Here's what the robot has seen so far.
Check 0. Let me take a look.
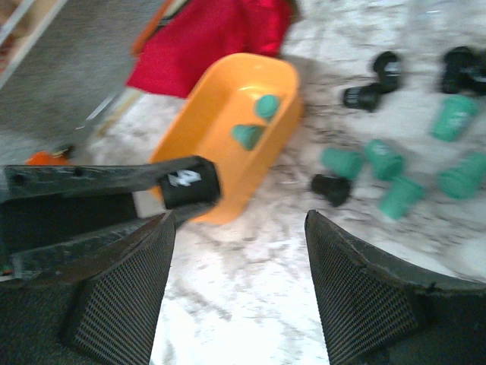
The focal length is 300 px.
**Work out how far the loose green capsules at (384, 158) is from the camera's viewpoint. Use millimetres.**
315 millimeters

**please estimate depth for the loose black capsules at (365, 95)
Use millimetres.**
357 millimeters

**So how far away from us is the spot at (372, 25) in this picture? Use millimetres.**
426 millimeters

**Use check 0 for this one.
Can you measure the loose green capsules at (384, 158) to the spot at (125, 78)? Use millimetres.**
607 millimeters

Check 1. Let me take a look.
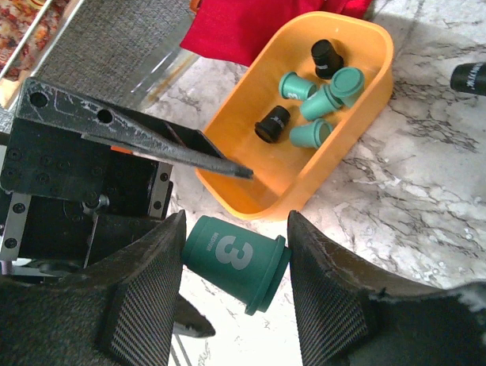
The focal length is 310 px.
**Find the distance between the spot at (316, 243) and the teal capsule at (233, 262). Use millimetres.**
35 millimeters

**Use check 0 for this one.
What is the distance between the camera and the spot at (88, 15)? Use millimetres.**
615 millimeters

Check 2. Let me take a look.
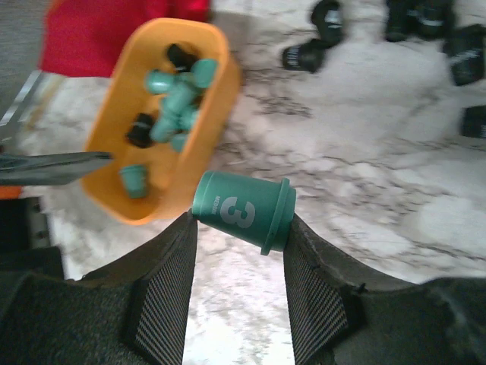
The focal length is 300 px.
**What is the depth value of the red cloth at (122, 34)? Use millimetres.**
438 millimeters

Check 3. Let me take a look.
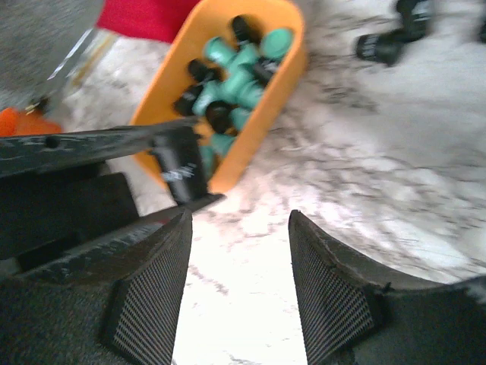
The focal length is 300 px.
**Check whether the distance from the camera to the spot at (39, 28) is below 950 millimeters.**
yep

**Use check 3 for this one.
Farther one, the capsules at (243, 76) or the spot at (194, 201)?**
the capsules at (243, 76)

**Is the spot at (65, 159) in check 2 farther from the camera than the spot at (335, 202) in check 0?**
nope

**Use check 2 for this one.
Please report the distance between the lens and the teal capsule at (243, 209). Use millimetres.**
124 millimeters

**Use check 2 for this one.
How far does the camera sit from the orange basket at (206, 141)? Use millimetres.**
343 millimeters

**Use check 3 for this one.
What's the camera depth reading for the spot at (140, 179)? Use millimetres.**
456 millimeters

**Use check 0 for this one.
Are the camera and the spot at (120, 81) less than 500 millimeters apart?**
nope

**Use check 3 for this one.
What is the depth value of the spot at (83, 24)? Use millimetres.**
615 millimeters

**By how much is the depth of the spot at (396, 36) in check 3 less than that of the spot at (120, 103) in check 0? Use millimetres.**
366 millimeters

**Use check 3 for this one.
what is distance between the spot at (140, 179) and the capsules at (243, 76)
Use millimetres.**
223 millimeters

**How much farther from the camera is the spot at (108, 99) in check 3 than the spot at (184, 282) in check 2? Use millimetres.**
414 millimeters

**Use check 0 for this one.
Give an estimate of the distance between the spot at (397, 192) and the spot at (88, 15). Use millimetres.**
677 millimeters

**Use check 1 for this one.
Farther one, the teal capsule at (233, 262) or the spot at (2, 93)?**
the spot at (2, 93)

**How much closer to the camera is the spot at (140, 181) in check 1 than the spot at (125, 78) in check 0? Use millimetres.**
476 millimeters

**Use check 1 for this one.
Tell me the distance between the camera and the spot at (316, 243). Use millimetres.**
100 millimeters

